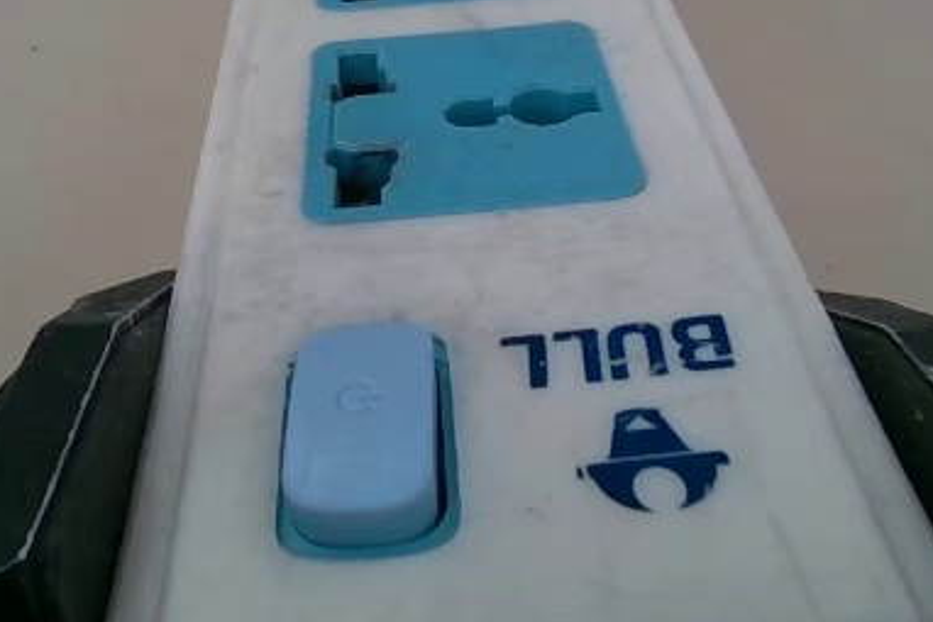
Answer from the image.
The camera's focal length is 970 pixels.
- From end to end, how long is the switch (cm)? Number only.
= 1.6
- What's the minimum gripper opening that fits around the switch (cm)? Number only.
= 1.1
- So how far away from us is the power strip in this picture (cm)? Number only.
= 7.0
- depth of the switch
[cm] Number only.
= 6.8
